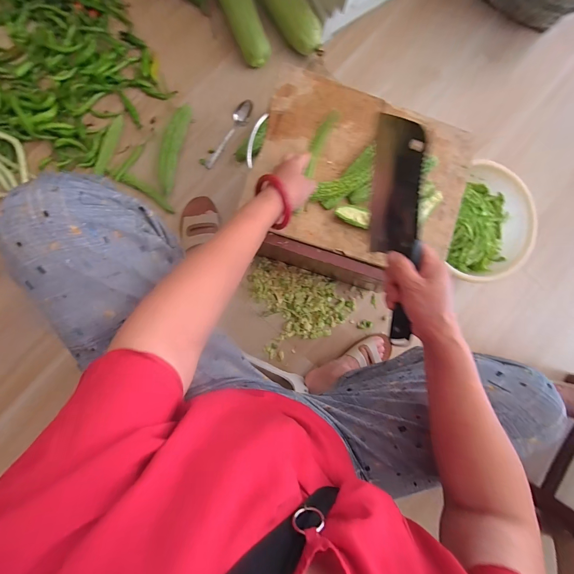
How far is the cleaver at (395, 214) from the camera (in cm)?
36.6
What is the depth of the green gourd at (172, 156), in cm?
71.2
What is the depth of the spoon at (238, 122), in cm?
73.8
